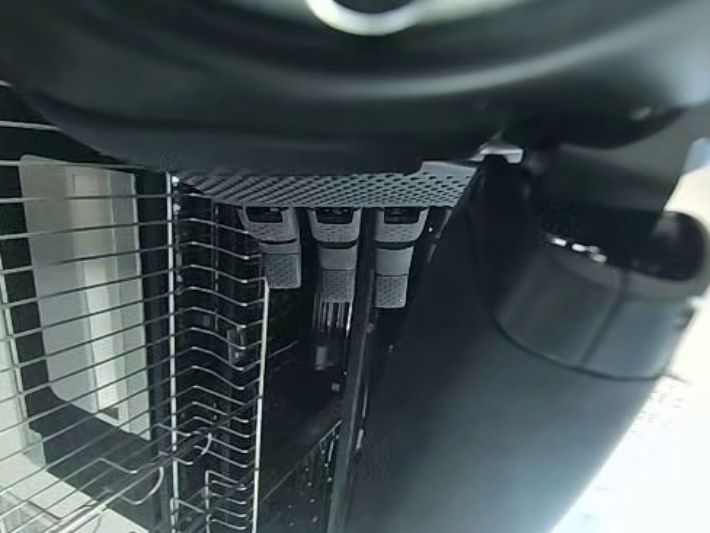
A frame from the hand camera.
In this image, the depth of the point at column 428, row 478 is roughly 6.5 cm.
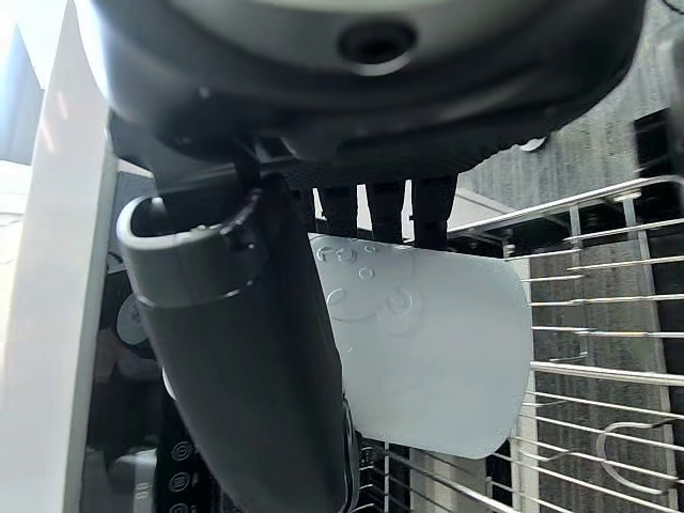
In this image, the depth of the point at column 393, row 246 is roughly 12.9 cm.
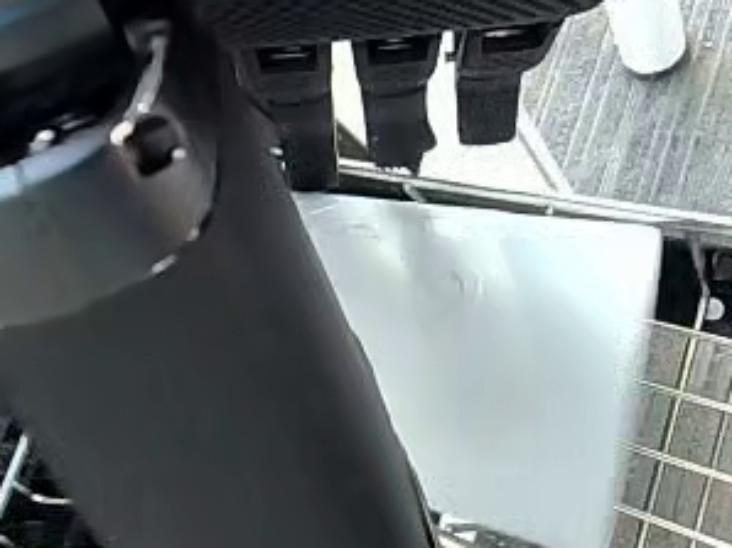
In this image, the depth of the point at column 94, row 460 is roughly 6.8 cm.
